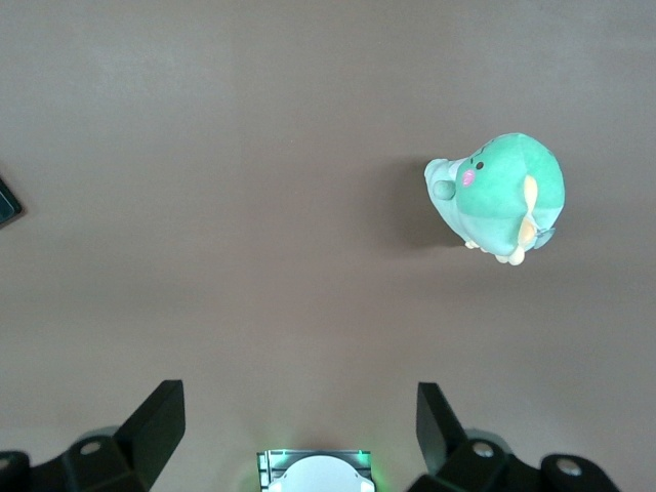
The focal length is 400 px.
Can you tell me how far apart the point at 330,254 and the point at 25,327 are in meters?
0.498

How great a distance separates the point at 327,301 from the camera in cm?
60.0

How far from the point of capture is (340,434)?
677 millimetres

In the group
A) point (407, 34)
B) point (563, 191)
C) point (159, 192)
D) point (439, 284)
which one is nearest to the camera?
point (563, 191)

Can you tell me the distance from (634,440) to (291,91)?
2.610ft

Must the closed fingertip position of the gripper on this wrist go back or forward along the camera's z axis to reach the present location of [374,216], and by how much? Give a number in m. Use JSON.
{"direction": "forward", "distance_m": 0.397}

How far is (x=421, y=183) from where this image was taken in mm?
546

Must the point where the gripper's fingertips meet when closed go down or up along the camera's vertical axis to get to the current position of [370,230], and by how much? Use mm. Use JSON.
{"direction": "up", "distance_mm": 85}

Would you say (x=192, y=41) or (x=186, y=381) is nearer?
(x=192, y=41)

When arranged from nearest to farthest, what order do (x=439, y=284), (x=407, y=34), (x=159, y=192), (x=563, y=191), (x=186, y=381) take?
(x=563, y=191), (x=407, y=34), (x=159, y=192), (x=439, y=284), (x=186, y=381)

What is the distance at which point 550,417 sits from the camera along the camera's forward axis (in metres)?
0.661

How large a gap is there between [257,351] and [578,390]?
20.70 inches

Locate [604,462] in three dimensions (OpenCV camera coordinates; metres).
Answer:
(0.479, 0.377, 0.688)

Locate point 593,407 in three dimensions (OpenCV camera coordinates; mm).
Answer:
(438, 266, 653)

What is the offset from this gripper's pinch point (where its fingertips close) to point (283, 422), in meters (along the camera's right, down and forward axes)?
(-0.069, 0.237, 0.506)

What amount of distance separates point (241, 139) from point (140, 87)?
0.471 ft

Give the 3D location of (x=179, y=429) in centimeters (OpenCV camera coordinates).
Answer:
(-5.6, 6.8, 14.6)

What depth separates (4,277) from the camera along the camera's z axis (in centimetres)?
59.5

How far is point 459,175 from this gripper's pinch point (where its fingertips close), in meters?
0.322

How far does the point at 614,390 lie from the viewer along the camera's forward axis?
0.642m

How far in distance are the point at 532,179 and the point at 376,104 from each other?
0.758 feet

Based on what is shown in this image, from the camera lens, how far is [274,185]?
54.9 cm

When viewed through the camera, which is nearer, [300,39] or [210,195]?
[300,39]

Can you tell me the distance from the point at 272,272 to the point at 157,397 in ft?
1.492

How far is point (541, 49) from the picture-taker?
19.45 inches

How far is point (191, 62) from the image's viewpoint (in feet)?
1.647
